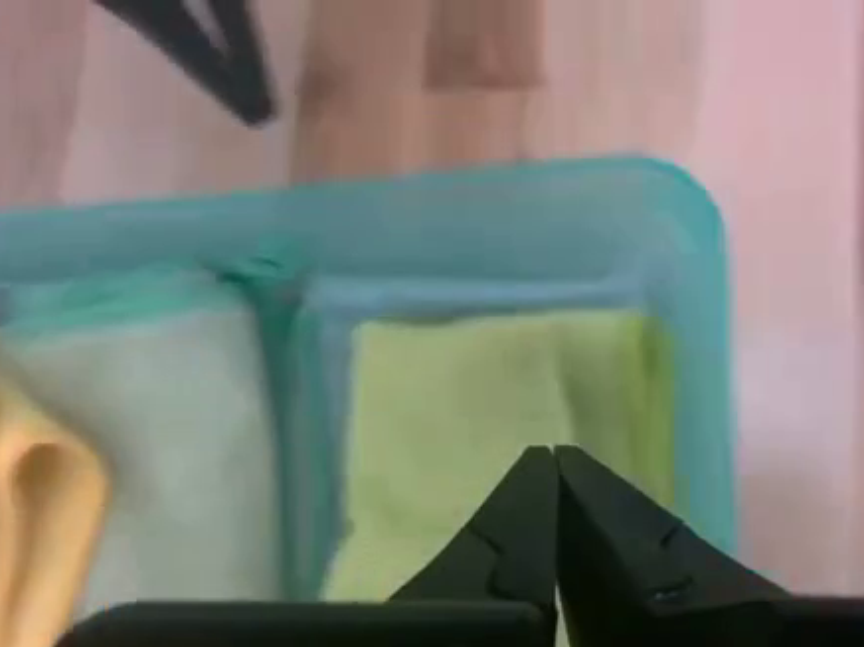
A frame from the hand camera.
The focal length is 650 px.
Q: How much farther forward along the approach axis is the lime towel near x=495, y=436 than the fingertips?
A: 5.1 cm
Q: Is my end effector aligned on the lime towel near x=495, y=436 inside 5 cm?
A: yes
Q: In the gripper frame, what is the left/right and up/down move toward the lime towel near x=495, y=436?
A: left by 0.8 cm, down by 2.0 cm
